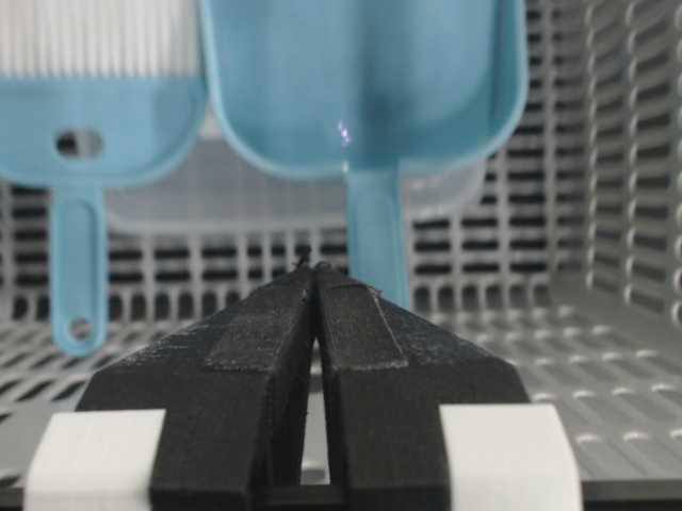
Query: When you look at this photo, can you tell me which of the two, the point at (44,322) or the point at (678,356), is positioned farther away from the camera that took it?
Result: The point at (44,322)
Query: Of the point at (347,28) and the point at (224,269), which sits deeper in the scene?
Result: The point at (224,269)
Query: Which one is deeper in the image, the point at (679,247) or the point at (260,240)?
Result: The point at (260,240)
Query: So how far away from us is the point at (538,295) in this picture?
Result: ~41.1 centimeters
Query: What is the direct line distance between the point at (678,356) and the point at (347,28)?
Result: ~21.6 centimeters
